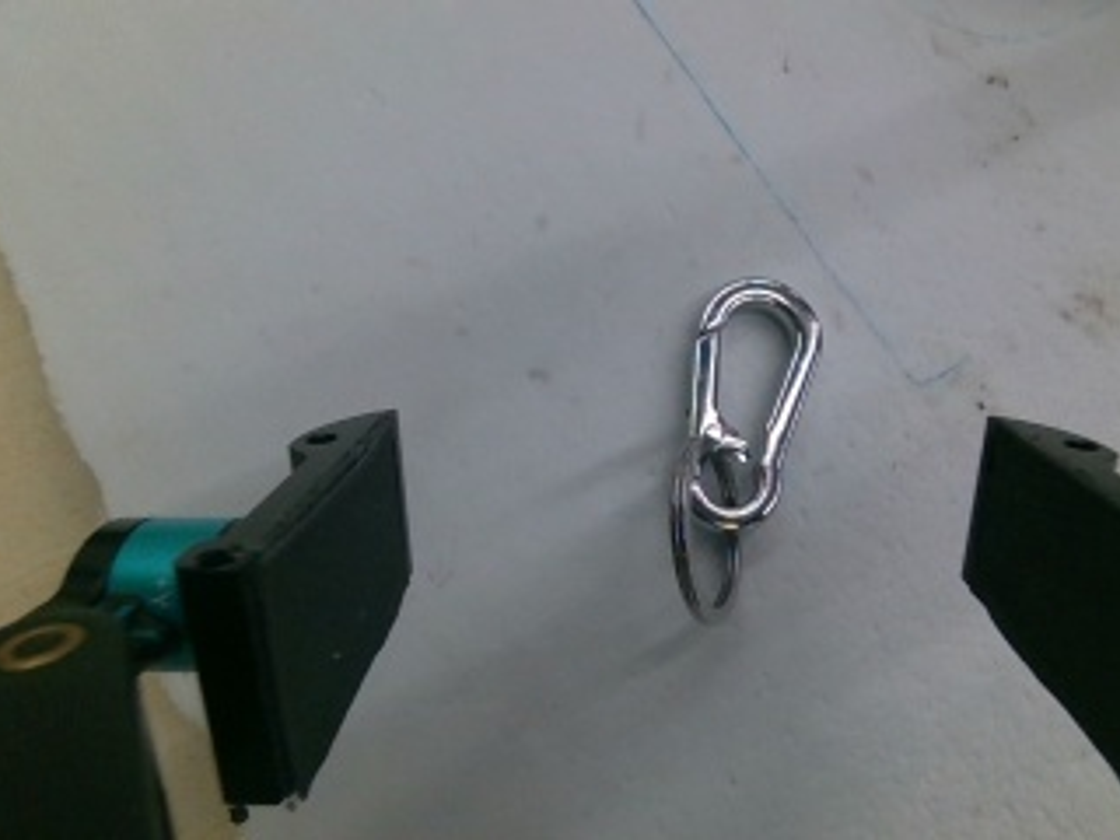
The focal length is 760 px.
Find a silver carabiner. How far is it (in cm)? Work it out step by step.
Pixel: (719, 446)
Edges: (691, 611), (773, 282)
Size in the image = sqrt((773 - 691)^2 + (611 - 282)^2) = 339 px
Real size ≈ 6.5 cm
Distance from the camera = focal length * real size / size in the image = 760 * 6.5 / 339 = 14.6 cm
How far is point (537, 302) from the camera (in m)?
0.146
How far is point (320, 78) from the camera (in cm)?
15.5
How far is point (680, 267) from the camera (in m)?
0.151
